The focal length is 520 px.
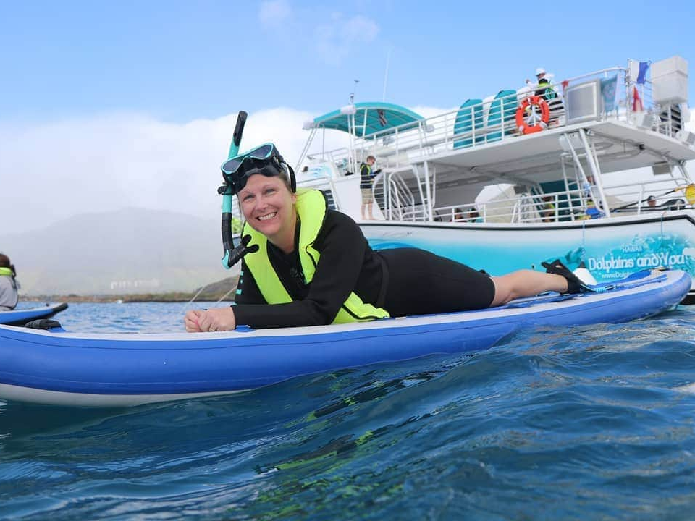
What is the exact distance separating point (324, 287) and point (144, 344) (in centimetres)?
100

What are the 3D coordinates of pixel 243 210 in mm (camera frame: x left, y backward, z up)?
(602, -3037, 291)

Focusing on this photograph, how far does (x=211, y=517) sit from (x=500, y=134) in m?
11.5

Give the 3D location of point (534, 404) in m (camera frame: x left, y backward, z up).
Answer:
(-0.70, -1.95, -0.54)

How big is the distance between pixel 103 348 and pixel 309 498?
5.34 feet

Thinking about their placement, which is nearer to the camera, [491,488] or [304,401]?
[491,488]

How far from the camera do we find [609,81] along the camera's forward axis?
9.18 metres

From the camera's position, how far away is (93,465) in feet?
6.44

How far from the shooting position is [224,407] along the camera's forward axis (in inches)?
103

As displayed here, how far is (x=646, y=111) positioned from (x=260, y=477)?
10442 millimetres

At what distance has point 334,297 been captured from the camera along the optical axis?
2.98 m

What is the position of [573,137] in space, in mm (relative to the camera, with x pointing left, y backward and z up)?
(-4208, -9783, 2297)

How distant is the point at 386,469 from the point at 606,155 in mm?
12356

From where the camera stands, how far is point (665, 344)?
9.97 ft

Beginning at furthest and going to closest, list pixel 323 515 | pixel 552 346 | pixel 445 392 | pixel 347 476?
1. pixel 552 346
2. pixel 445 392
3. pixel 347 476
4. pixel 323 515

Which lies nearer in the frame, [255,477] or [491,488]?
[491,488]

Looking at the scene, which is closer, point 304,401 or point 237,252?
point 304,401

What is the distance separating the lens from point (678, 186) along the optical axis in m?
9.35

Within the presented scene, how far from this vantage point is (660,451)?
1.50 meters

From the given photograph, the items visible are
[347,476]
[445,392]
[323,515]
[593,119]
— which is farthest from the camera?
[593,119]

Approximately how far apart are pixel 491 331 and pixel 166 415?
2.08 metres

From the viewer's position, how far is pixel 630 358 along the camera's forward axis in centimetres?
275

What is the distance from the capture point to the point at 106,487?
5.57 feet
